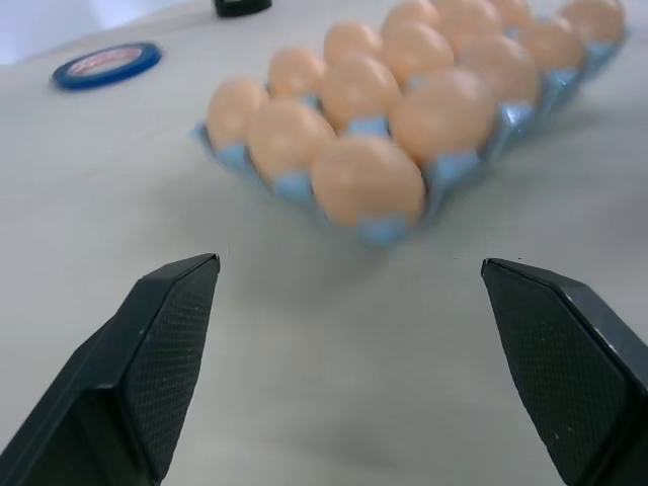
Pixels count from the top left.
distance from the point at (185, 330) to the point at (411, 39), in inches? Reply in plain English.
distance from the point at (185, 330) to the point at (411, 39) is roughly 7.9 in
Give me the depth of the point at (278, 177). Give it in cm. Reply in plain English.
The camera sees the point at (278, 177) at a depth of 18.9 cm.
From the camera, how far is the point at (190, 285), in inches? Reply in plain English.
From where the picture was taken, the point at (190, 285) is about 3.3 in away.
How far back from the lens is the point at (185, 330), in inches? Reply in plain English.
The point at (185, 330) appears at a camera distance of 3.1 in.
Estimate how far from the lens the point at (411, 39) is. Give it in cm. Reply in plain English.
The point at (411, 39) has a depth from the camera of 21.4 cm.
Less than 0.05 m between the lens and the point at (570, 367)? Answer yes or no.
No
